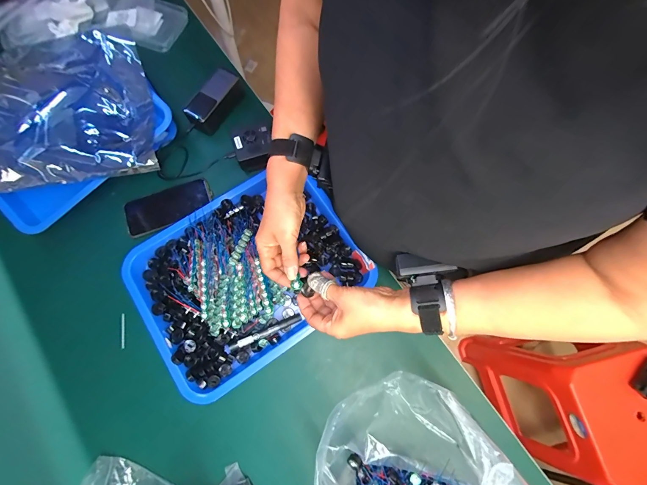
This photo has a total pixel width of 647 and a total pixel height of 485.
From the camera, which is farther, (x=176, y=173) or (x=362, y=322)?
(x=176, y=173)

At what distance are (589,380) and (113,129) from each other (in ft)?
4.061

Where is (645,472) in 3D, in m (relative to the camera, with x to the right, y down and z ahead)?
(0.768, 0.548, 0.707)

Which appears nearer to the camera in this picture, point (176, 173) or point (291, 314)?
point (291, 314)

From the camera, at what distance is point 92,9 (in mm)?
661

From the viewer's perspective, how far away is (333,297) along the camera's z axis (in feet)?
1.212

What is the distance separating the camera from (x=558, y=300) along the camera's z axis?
26.0 centimetres

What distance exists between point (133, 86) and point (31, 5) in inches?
13.37

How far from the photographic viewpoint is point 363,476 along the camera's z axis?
43.9cm

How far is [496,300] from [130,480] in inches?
23.47

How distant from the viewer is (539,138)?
15.9cm

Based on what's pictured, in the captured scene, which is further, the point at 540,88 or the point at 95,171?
the point at 95,171

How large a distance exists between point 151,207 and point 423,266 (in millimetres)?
523

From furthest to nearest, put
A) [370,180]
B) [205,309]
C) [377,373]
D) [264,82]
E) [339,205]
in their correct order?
1. [264,82]
2. [377,373]
3. [205,309]
4. [339,205]
5. [370,180]

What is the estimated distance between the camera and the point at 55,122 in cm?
51.1

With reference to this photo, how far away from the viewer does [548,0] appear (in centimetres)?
14.0

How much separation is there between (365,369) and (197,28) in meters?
0.858

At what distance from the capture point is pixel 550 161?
16.3 cm

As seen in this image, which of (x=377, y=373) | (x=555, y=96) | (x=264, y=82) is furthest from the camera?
(x=264, y=82)

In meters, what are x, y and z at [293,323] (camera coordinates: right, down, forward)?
(-0.053, 0.141, 0.519)

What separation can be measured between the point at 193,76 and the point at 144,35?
0.121 meters

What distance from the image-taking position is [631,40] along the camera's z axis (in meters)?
0.127

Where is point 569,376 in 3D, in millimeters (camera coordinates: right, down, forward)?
(634, 347, 767)
